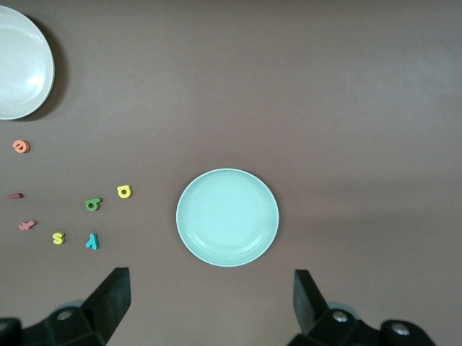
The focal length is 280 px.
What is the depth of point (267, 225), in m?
0.550
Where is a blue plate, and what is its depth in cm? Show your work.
Location: (227, 210)
Edge pixels: (176, 217), (278, 217)
Span in the image = 278 - 176 = 102 px
Real span ≈ 19.7 cm
Depth = focal length * real span / span in the image = 280 * 19.7 / 102 = 54.1 cm
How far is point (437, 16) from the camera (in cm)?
49.5
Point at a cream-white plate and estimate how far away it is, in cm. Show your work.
Location: (26, 57)
Edge pixels: (27, 18), (27, 114)
Span in the image = 114 - 18 = 96 px
Real span ≈ 16.9 cm
Depth = focal length * real span / span in the image = 280 * 16.9 / 96 = 49.3 cm
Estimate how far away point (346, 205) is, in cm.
55.2
